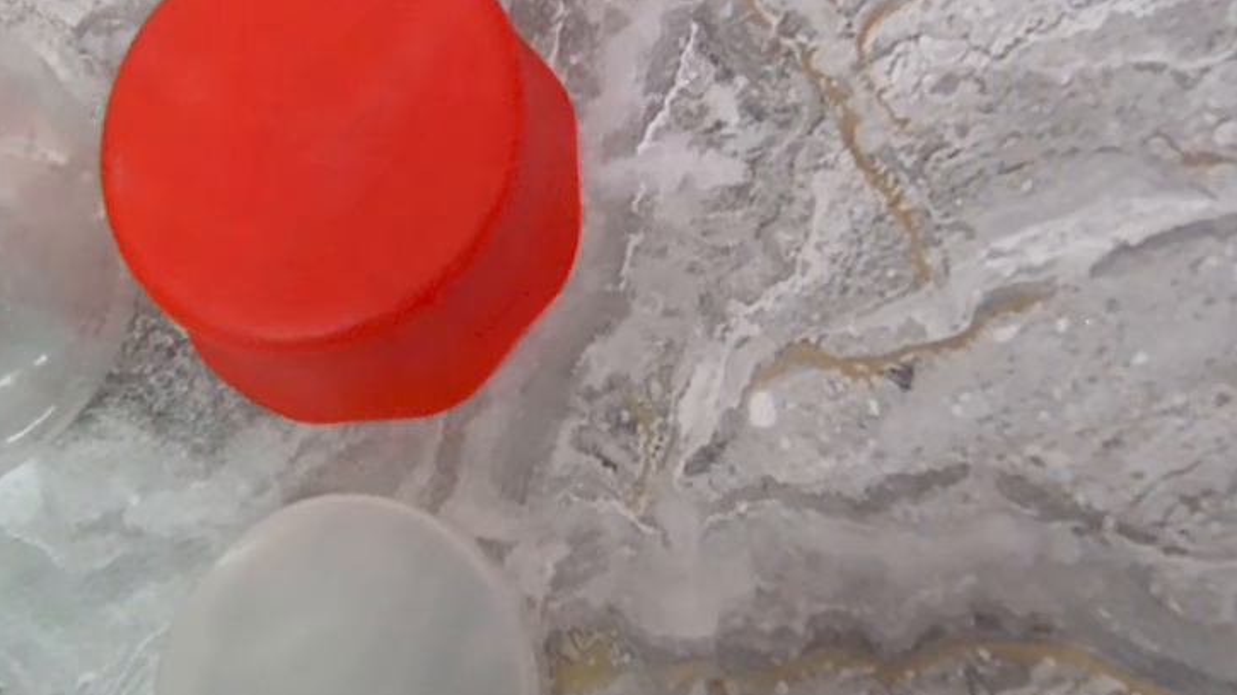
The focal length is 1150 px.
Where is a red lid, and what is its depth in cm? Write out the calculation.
Position in the image: (335, 127)
Endpoints: (177, 319), (510, 25)
Apparent size = √((510 - 177)² + (319 - 25)²) = 444 px
Physical size ≈ 6.1 cm
Depth = focal length · physical size / apparent size = 1150 · 6.1 / 444 = 15.8 cm
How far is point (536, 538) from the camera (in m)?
0.175
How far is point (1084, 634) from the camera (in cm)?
15.9
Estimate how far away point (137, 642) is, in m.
0.182
